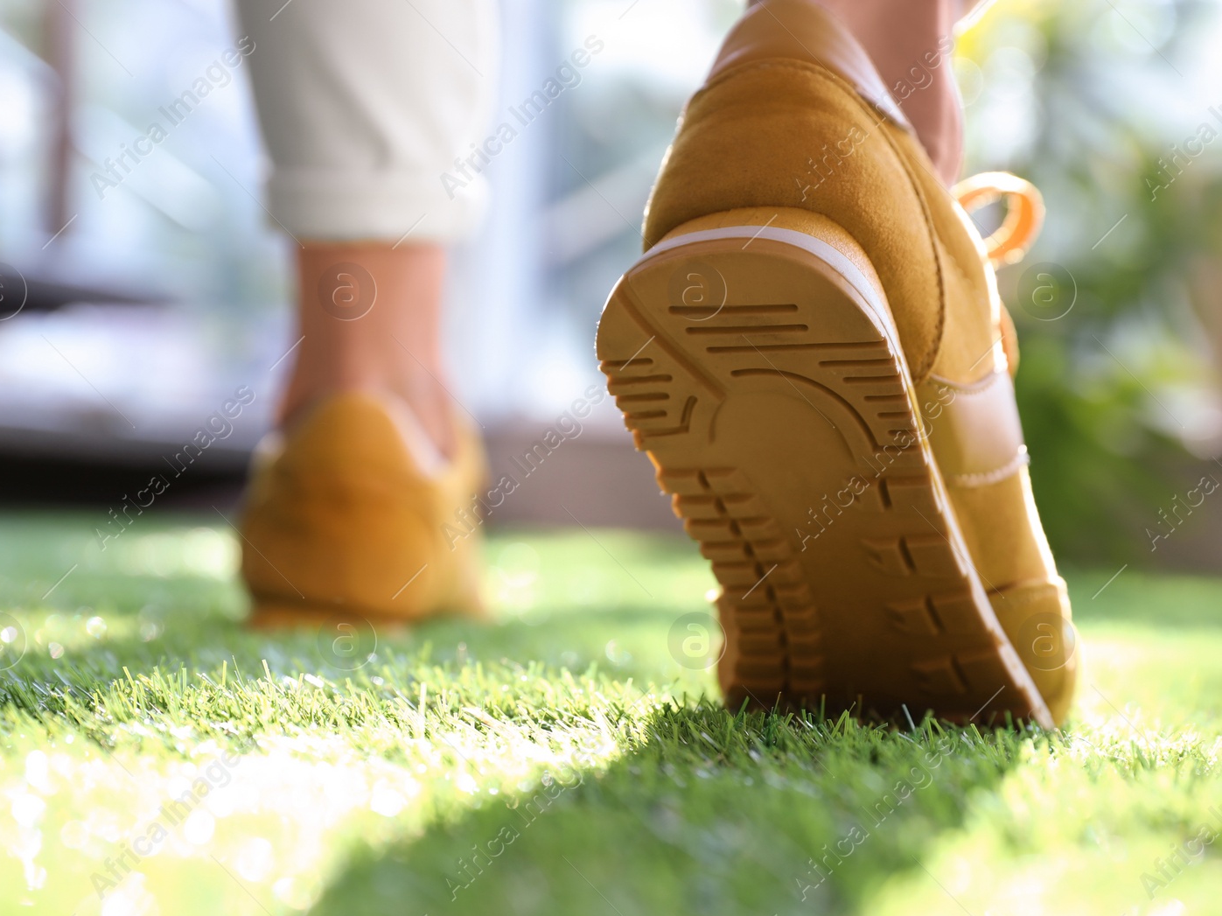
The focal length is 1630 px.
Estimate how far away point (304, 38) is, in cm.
61.3
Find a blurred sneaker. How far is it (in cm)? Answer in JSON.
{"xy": [359, 518], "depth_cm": 62.9}
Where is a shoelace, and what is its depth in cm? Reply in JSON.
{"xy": [1007, 233], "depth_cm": 53.6}
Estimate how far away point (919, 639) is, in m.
0.455
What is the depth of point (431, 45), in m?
0.634
